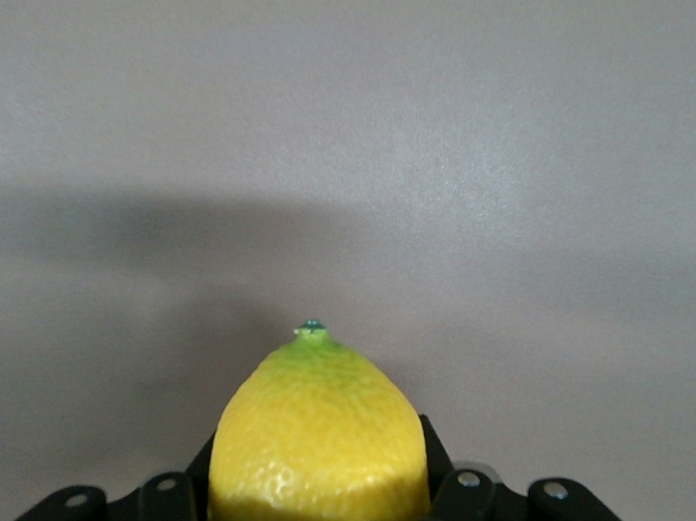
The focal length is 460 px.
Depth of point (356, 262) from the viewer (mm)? 207
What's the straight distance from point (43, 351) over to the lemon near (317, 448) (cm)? 16.5
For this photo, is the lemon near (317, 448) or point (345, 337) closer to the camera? lemon near (317, 448)
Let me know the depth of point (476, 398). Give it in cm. 21.9
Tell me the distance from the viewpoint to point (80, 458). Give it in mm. 213
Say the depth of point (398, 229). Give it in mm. 206
